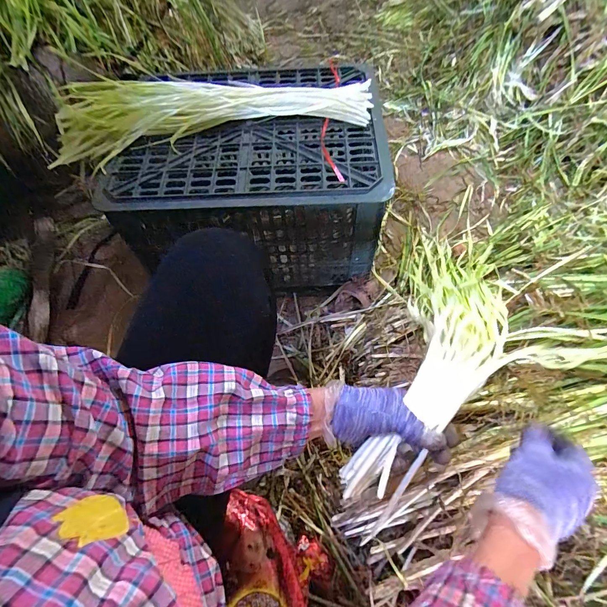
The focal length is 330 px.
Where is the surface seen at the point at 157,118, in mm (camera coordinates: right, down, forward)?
(-254, -322, 581)

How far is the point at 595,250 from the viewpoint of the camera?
77.2 cm

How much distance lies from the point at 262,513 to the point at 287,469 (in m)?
0.101

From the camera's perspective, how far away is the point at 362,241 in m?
0.634

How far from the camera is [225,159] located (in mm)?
579

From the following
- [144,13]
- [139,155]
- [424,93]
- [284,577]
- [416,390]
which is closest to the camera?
[416,390]

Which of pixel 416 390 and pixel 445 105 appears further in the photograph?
pixel 445 105

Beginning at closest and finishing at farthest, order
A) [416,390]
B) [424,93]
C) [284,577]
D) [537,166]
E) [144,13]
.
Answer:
[416,390], [284,577], [144,13], [537,166], [424,93]

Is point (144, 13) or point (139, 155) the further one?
point (144, 13)

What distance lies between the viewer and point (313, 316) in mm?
759

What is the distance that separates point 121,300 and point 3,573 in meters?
0.700

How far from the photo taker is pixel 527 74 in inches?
36.46

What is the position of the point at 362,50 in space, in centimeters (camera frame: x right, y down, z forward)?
(21.4, -91.4, 120.3)

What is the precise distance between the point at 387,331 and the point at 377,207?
9.90 inches

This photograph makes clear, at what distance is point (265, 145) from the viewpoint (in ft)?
1.964

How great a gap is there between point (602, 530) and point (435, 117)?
3.390 ft

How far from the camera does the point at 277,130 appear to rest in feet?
1.994

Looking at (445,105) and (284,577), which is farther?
(445,105)

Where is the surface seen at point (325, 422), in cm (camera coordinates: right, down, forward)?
(2.4, 12.9, 36.3)

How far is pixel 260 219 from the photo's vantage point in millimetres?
572

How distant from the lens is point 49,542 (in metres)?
0.193

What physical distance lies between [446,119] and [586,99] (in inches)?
13.10

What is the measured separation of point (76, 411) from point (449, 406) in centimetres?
35.5
